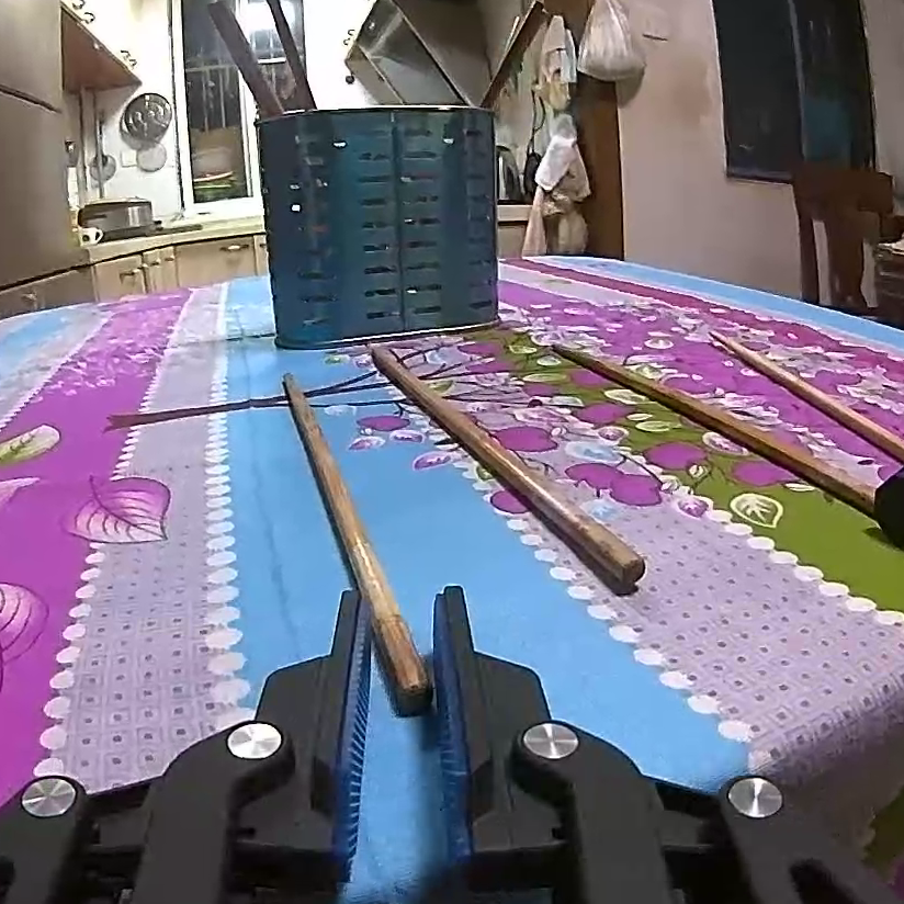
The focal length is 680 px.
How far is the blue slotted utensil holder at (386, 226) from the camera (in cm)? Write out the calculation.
Real span: about 14.1 cm
Edge pixels: (265, 233), (496, 217)
Span in pixels = sqrt((496 - 265)^2 + (233 - 217)^2) = 232 px
Distance from the camera = focal length * real span / span in pixels = 680 * 14.1 / 232 = 41.3 cm
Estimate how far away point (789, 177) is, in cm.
168.8
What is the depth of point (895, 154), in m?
1.764
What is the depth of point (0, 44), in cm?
86.8
